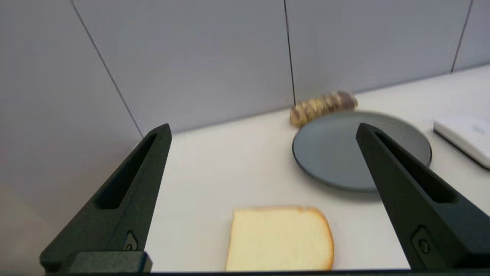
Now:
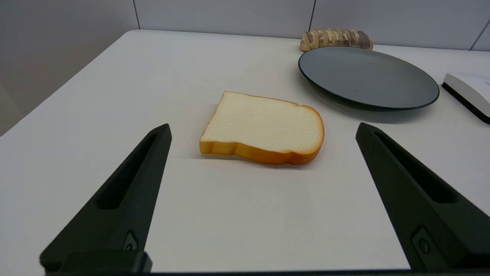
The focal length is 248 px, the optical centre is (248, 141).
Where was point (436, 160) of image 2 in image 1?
hidden
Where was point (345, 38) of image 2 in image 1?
[329, 105]
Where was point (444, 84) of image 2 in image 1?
[435, 130]
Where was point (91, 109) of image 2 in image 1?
hidden
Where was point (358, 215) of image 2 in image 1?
out of view
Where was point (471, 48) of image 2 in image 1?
[452, 68]
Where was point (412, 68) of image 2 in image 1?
[400, 123]
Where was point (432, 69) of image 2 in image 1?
[420, 110]
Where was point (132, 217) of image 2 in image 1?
on the gripper
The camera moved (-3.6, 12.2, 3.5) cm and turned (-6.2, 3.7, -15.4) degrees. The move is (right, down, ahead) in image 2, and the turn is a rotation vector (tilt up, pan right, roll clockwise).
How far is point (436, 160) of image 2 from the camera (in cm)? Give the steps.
Same point in image 1: hidden, so can't triangulate
Depth ≈ 29.4 cm
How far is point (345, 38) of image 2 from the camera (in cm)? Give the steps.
Same point in image 1: (329, 105)
Lens distortion: small
Without the rotation = (329, 105) rotated by (6.2, -3.7, 15.4) degrees = (323, 99)
Disparity in y = 99 − 38 = 61 px
Pixels from centre = 99 − 141 = -42 px
Depth = (focal length × move down − pixels from centre × move ahead) / disparity = (248 × 12.2 − (-42) × 3.5) / 61 = (3025.6 − (-147)) / 61 = 3172.6 / 61 = 52.0 cm
